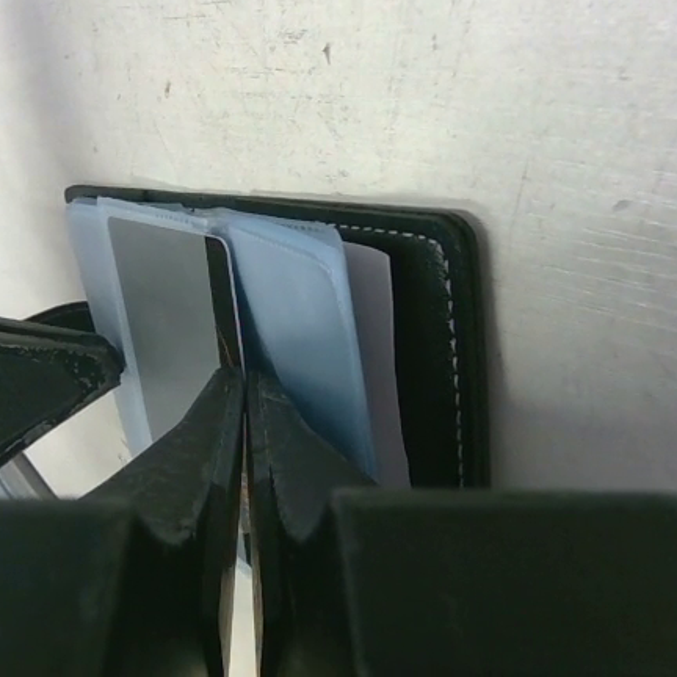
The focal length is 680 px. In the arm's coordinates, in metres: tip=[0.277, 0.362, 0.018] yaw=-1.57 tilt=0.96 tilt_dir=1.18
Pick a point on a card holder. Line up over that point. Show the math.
Card holder: at (427, 238)
Where the gripper would land: (274, 368)
Offset right in the image ≈ 0.040 m
Offset up in the image ≈ 0.049 m
Image right, in the arm's axes = (cos(yaw), sin(yaw)) = (cos(-1.57), sin(-1.57)) = (0.001, -1.000)
Image up, in the arm's axes = (-sin(yaw), cos(yaw)) = (1.000, 0.001)
Move = offset right · image right + offset up · image up = 0.040 · (0.001, -1.000) + 0.049 · (1.000, 0.001) = (0.049, -0.040) m
Goal = tip + move = (0.277, 0.362) + (0.049, -0.040) = (0.326, 0.322) m
Distance to move = √(0.049² + (-0.040)²) = 0.063 m
Lined up already (within 0.02 m)? 0.063 ≥ 0.02, so no
